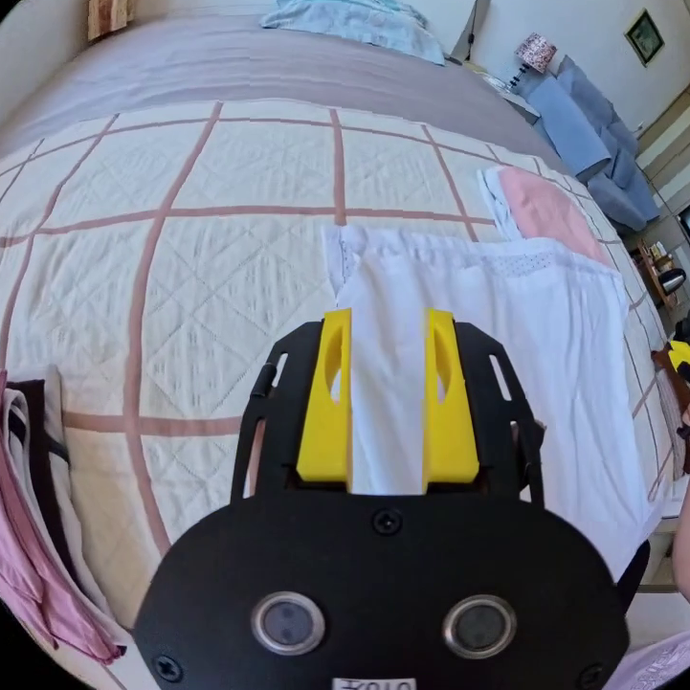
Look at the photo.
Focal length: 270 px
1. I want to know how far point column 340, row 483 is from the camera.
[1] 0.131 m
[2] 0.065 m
2
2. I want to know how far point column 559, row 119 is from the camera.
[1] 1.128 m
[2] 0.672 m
1
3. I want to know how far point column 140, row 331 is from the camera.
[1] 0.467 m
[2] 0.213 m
2
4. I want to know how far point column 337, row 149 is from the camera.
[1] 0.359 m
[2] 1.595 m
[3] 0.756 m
1
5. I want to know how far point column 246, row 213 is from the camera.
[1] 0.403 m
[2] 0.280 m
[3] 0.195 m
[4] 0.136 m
2
